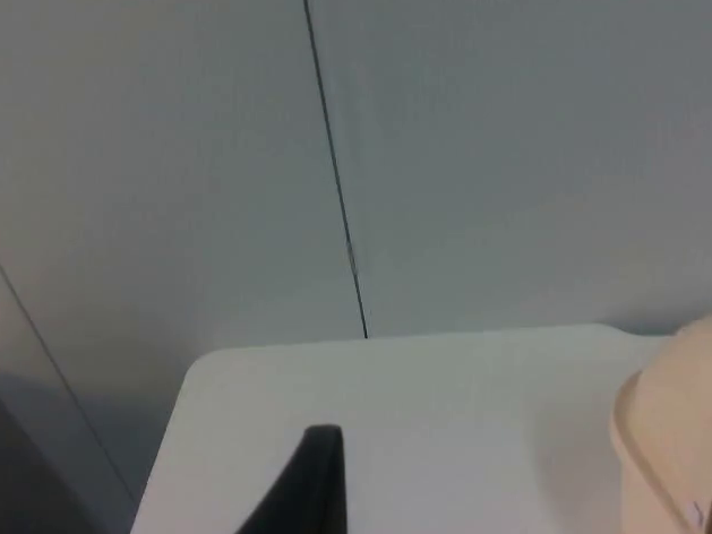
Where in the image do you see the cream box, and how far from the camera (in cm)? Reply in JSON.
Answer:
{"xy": [674, 437], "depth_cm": 46.4}

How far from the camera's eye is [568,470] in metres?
0.634

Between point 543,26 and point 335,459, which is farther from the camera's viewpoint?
point 543,26

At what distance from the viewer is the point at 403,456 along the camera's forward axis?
67.2 centimetres

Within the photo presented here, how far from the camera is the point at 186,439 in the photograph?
728 mm

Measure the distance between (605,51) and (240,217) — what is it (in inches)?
15.06

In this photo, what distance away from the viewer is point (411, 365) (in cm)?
77.3

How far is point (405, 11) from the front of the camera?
595 mm

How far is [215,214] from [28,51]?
222mm

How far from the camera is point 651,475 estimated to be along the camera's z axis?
0.473m

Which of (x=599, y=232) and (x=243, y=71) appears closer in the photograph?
(x=243, y=71)

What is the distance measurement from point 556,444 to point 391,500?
16.7 cm

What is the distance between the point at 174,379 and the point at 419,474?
0.376 m

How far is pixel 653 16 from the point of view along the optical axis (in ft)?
1.930

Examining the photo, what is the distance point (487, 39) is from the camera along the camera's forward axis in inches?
23.86

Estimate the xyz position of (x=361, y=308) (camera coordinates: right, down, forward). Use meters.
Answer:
(0.007, 0.048, 0.800)

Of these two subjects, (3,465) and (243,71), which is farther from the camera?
(3,465)

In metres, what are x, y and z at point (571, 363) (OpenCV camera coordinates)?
(0.230, 0.104, 0.743)
